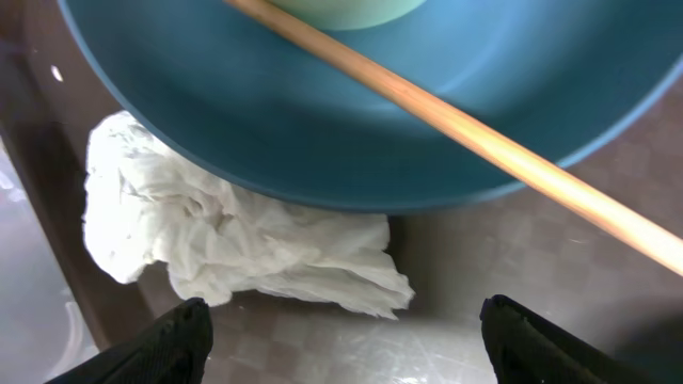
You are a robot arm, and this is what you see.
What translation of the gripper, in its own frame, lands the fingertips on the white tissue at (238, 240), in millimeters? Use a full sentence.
You'd move 35 mm to the left, 5 mm up and 29 mm forward.
